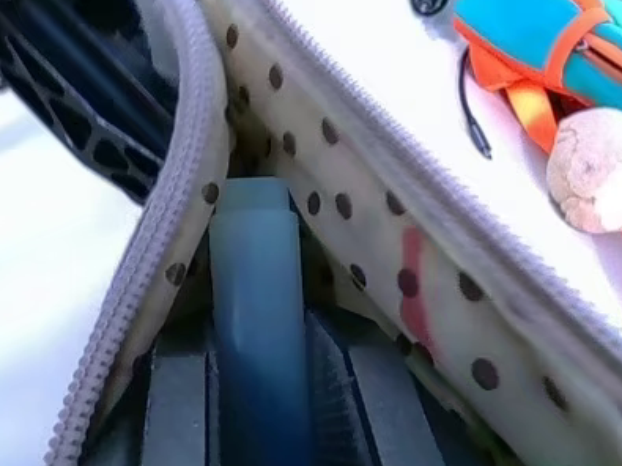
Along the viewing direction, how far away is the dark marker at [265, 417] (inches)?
3.0
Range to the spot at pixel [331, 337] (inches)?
3.1
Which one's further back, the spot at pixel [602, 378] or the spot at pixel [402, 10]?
spot at pixel [402, 10]
